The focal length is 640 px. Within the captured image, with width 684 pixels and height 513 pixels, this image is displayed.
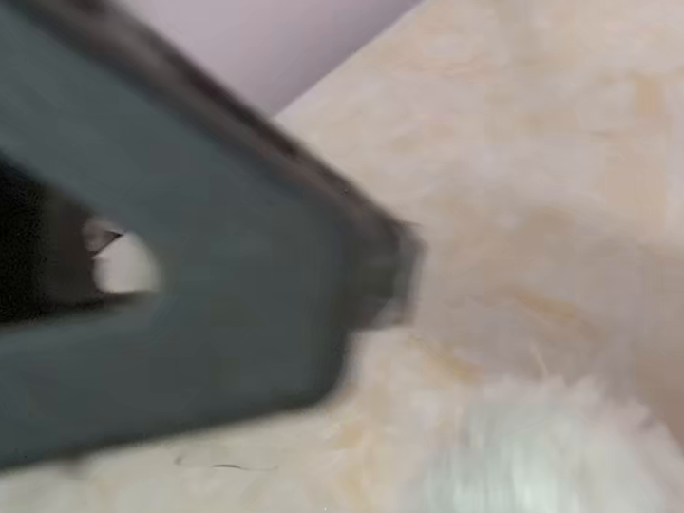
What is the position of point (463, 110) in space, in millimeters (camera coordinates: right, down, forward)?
(93, -99, 482)

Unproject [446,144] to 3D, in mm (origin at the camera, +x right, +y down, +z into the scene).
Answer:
(76, -72, 460)

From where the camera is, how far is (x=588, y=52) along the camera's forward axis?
0.461 m

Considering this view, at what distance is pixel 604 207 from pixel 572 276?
0.051 m

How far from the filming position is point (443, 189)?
16.71 inches

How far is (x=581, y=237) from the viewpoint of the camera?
33.2cm

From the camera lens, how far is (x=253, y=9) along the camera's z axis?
66.1 centimetres

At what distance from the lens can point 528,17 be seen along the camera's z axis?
540 mm

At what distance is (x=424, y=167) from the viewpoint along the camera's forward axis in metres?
0.452

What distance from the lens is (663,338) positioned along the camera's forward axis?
0.864ft

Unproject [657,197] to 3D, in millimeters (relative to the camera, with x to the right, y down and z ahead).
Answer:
(171, -32, 326)

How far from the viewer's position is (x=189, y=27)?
639 mm

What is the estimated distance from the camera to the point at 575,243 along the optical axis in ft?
1.087
